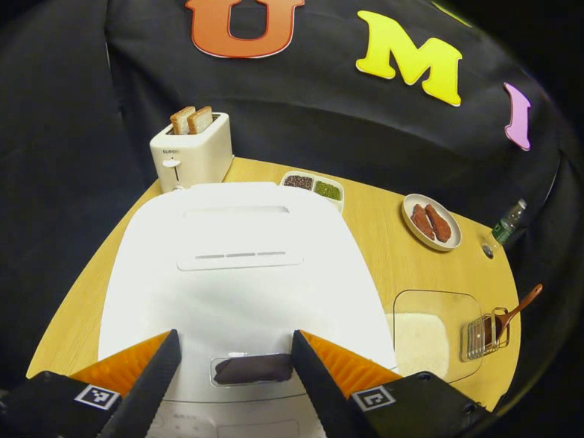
Does the dark lid button at (252, 369) sit beyond the 6.7 inches mark from the camera?
No
Does point (147, 337) sit beyond the 10 inches mark from the camera?
No
Does point (278, 287) sit beyond the 10 inches mark from the camera?
No
Does point (194, 336) sit beyond the 2 inches mark from the camera?
Yes
Does point (115, 127) sit beyond the 40 inches mark from the camera?
No
Does point (212, 234) sit beyond the 10 inches mark from the camera?
No
Now find how far point (383, 301) is from the dark lid button at (252, 369). Use inches. A rough figure will do.
12 inches
Looking at this photo, what's the depth of point (383, 301)? Use inches. A rough figure will do.
14 inches
